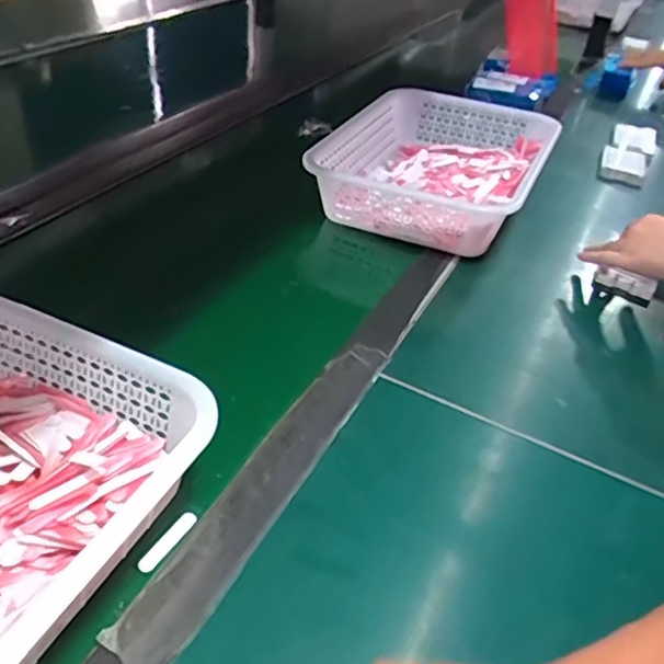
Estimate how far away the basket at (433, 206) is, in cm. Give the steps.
Opposite edges: (304, 151), (521, 208)
Physical size ≈ 31.1 cm
Apparent size = √((521 - 304)² + (208 - 151)²) = 224 px
Focal length ≈ 630 px
Distance from the camera = focal length · physical size / apparent size = 630 · 31.1 / 224 = 87.5 cm
